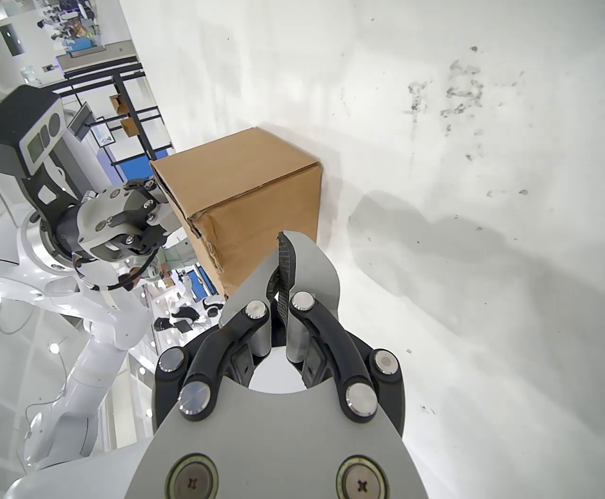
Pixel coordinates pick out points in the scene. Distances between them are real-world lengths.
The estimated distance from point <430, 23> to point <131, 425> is 515.6 centimetres.
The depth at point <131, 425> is 355.9 centimetres.
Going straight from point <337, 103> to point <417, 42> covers 4.2 centimetres.
